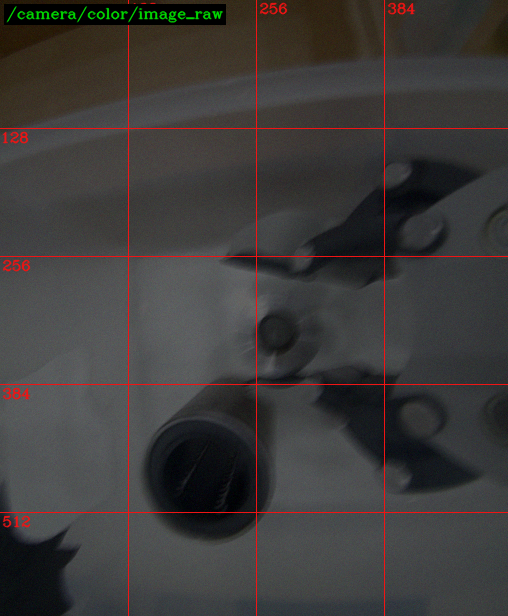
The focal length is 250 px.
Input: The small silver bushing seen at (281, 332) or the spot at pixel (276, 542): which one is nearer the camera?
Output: The small silver bushing seen at (281, 332).
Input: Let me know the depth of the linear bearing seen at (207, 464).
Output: Around 4.4 inches.
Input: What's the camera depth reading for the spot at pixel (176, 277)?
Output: Around 6.5 inches.
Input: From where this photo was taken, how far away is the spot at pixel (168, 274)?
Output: Around 6.5 inches.
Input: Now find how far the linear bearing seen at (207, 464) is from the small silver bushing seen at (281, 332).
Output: Around 2.8 inches.
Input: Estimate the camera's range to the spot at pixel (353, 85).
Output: Around 2.6 inches.
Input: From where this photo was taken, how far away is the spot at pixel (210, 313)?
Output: Around 6.4 inches.
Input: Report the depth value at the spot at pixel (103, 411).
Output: Around 5.1 inches.
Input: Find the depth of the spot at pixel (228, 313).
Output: Around 6.4 inches.
